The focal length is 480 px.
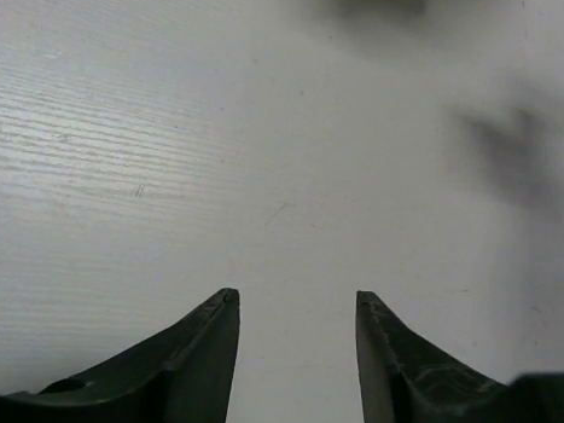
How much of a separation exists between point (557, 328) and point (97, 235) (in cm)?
47.8

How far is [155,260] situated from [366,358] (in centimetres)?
19.6

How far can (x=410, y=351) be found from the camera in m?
0.091

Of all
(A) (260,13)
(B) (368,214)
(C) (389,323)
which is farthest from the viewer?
(B) (368,214)

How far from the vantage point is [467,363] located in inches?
16.57

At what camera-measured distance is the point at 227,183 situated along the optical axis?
0.320 m

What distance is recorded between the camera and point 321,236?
352mm

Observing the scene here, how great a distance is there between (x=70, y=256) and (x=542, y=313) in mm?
458

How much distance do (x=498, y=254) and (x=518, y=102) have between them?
0.162 metres

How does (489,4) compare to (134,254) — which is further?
(489,4)

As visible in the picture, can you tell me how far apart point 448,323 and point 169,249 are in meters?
0.258

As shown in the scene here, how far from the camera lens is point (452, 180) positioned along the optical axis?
1.397 feet

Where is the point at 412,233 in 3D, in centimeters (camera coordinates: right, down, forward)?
(11.1, 1.9, 39.7)

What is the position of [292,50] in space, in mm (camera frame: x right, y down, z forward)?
(8, -116, 352)

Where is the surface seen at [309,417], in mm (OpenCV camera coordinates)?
(20, 151, 336)

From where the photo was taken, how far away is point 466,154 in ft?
1.435

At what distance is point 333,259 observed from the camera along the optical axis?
35.6 cm

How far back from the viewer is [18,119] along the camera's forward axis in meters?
0.264

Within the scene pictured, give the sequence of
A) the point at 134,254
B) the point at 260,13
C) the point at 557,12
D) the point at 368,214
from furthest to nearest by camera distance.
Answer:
the point at 557,12 > the point at 368,214 > the point at 260,13 > the point at 134,254

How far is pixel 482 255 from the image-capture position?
439mm

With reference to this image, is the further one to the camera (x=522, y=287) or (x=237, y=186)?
(x=522, y=287)

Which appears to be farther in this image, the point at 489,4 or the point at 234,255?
the point at 489,4
